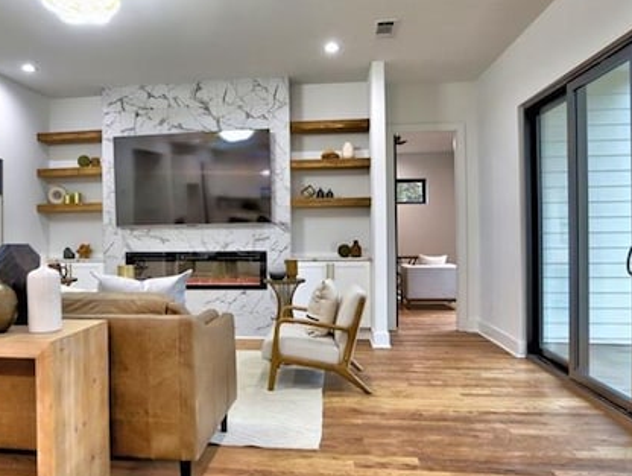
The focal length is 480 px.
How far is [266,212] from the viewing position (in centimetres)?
561

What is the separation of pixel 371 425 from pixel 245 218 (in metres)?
3.16

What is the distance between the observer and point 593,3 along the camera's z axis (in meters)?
3.46

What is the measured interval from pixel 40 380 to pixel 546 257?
14.0ft

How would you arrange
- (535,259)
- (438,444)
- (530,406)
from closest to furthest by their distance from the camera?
(438,444)
(530,406)
(535,259)

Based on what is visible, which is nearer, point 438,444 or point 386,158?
point 438,444

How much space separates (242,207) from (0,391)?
12.2 feet

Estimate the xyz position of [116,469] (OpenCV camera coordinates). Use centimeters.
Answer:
(-102, 118, 233)

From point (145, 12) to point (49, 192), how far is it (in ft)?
10.6

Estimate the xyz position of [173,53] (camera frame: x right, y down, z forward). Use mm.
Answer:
(-1439, -1855, 4622)

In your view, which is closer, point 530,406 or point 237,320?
point 530,406

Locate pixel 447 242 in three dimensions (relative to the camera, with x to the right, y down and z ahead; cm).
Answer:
(243, 8, 954)

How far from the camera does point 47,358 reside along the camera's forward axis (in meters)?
1.55

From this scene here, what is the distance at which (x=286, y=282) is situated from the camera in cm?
463

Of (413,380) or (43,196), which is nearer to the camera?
(413,380)

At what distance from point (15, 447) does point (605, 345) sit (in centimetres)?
378

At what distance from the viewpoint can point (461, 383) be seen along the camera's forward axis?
3950mm

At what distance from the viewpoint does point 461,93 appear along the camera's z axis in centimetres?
607

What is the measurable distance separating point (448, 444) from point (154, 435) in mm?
1636

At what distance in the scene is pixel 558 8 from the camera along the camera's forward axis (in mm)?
3945

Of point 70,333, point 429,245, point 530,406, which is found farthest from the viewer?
point 429,245

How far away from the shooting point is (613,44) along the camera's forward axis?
10.7ft

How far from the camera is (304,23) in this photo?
408cm
